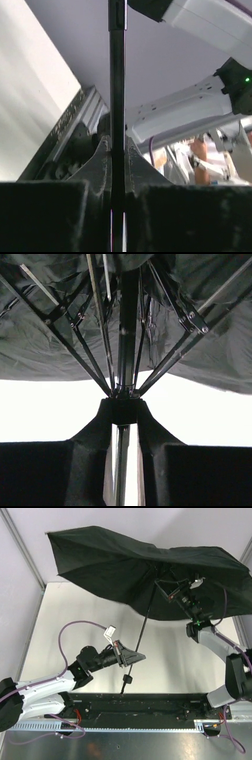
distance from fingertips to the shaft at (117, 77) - 6.1 centimetres.
